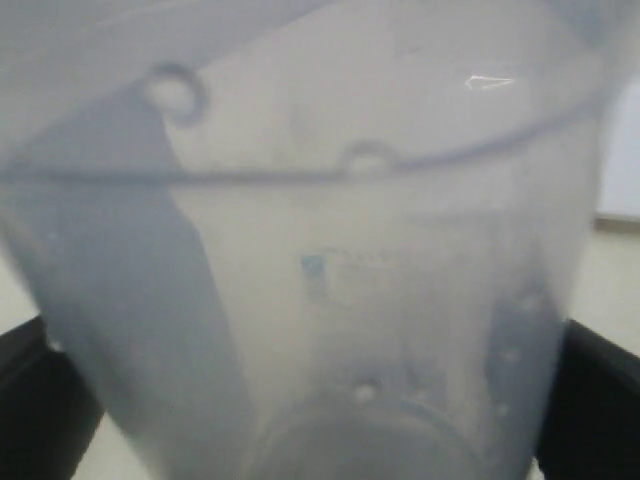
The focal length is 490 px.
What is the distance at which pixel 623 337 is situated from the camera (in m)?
0.167

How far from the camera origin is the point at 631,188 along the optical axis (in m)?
0.237

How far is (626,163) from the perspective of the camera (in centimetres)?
25.5

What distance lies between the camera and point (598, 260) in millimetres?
198

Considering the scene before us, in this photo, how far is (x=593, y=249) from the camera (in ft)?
0.670

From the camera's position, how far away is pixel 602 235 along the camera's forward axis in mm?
210

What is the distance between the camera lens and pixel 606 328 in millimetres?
171

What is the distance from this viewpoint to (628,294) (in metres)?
0.183

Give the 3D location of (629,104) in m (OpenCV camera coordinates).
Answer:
(0.183, -0.067, 0.293)

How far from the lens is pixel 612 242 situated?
0.206m
